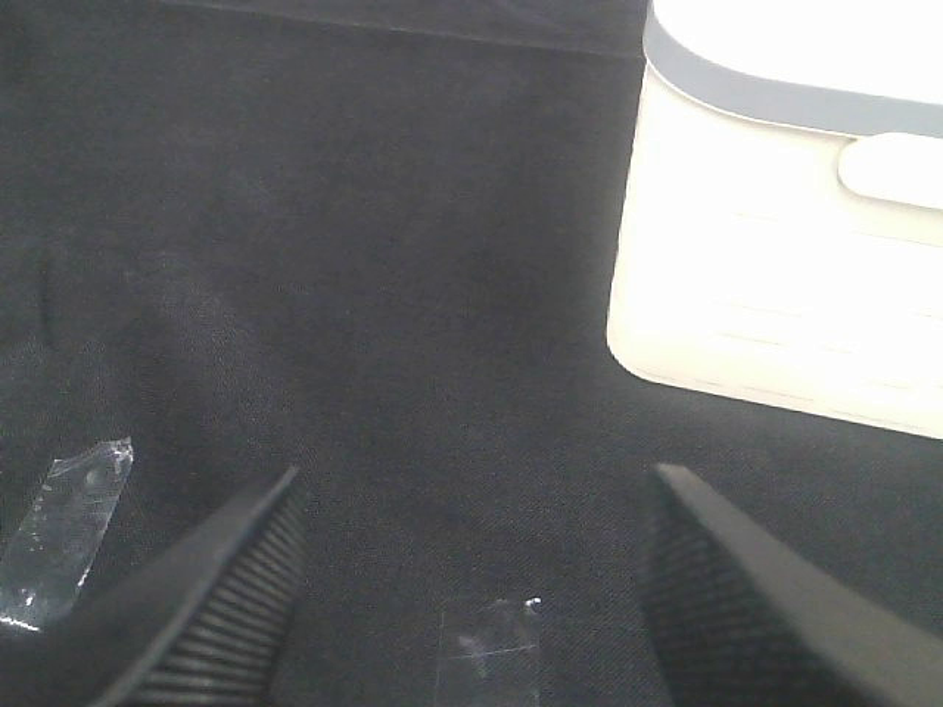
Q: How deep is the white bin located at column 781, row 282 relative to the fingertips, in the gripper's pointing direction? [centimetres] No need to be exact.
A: 22 cm
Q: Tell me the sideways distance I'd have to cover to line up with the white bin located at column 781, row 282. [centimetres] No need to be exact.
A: right 15 cm
